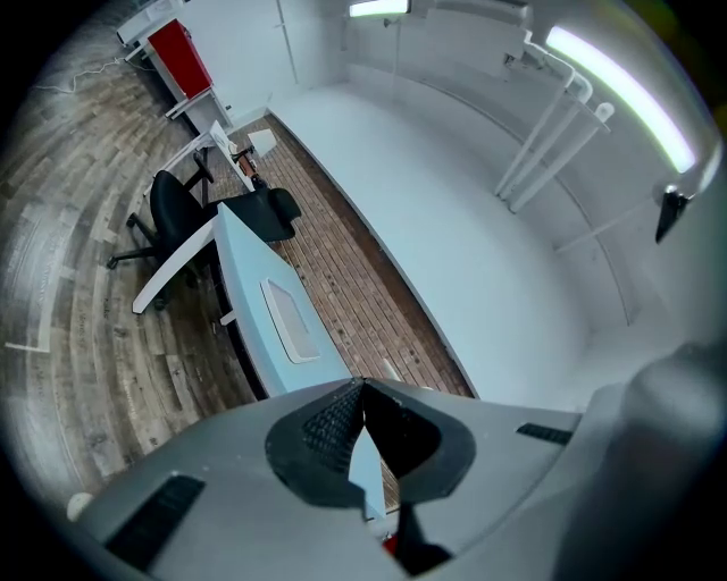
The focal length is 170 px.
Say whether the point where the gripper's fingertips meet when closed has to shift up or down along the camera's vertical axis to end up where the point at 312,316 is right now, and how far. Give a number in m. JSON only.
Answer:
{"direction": "down", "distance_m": 0.106}

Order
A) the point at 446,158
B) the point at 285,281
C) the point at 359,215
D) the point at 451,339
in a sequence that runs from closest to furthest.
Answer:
the point at 285,281 → the point at 451,339 → the point at 359,215 → the point at 446,158

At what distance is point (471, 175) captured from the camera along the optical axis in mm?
1447

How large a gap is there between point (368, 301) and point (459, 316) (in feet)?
2.199

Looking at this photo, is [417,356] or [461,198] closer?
[417,356]

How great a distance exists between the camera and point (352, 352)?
3.927 feet

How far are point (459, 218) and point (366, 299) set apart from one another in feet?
3.490

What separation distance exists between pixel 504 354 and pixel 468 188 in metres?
1.542

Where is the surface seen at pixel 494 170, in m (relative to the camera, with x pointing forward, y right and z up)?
(1.482, 1.544, 1.436)

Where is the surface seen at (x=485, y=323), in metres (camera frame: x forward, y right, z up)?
(1.103, 0.898, -0.238)

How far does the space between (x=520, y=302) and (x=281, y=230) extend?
202.8cm

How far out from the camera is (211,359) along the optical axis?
0.915 metres

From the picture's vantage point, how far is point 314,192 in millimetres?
1564

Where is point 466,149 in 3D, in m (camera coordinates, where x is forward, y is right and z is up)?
(1.561, 1.259, 1.762)

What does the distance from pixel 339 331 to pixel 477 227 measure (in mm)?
1457

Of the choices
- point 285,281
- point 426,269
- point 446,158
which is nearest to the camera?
point 285,281

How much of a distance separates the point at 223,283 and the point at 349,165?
5.454ft

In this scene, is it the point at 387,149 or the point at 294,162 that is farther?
the point at 294,162

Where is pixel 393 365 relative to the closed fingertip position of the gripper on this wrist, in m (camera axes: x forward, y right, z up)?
(1.062, 0.206, -0.483)

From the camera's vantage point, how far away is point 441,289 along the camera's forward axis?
3.815ft

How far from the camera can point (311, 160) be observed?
170.1 cm

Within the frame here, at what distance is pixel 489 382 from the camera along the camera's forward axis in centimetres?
100.2

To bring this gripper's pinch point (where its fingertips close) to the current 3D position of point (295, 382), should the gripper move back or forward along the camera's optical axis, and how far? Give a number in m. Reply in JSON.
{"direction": "forward", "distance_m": 0.328}

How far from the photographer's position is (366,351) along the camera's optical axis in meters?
1.198

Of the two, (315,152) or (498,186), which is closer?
(498,186)

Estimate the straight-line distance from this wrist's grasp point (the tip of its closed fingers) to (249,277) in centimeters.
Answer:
57.8

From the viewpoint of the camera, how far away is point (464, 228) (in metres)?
1.285
